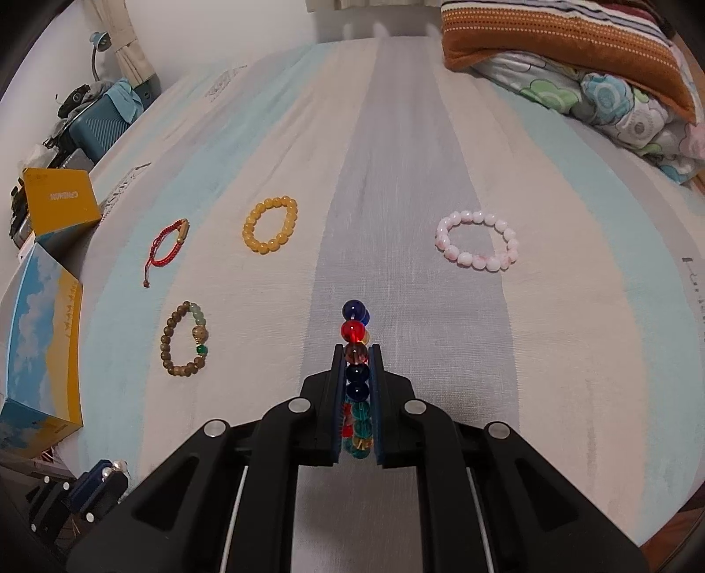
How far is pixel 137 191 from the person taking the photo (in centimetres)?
36.3

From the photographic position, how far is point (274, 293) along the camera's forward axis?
0.210m

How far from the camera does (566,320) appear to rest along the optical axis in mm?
172

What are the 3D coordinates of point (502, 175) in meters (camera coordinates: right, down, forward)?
(0.167, -0.131, 0.267)

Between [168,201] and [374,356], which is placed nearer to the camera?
[374,356]

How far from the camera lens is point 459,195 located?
0.251m

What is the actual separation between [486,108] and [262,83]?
59.0 cm

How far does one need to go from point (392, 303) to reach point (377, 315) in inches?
0.57

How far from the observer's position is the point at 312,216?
0.251 metres

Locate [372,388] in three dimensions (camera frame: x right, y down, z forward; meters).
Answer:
(0.004, 0.037, 0.094)

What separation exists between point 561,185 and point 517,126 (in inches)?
6.88

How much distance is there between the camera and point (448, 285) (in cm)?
20.0

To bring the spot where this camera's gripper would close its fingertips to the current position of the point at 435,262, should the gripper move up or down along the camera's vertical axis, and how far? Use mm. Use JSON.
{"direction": "up", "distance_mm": 56}

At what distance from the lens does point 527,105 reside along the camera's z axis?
0.415m

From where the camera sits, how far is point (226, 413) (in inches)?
6.47

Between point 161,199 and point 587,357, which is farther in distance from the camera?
point 161,199

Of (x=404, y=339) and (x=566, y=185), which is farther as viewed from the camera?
(x=566, y=185)

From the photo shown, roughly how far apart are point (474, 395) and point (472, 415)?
1.4 centimetres

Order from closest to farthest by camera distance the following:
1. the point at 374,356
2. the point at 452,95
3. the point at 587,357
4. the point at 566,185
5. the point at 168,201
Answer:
the point at 374,356, the point at 587,357, the point at 566,185, the point at 168,201, the point at 452,95

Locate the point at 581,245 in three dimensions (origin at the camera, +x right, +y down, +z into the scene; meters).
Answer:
(0.224, -0.042, 0.205)

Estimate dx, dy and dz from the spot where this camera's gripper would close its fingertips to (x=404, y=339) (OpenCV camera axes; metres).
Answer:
(0.029, -0.001, 0.053)

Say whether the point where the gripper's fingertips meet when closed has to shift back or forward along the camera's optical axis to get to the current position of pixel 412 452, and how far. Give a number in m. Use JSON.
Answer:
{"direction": "back", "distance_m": 0.066}

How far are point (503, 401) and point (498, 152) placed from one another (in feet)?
1.009

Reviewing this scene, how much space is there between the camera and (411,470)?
138 millimetres

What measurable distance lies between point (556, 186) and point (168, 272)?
0.459 m

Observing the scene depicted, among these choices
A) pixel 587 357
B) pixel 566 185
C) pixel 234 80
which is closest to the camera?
pixel 587 357

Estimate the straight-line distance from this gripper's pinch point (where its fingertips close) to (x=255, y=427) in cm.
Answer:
6.6
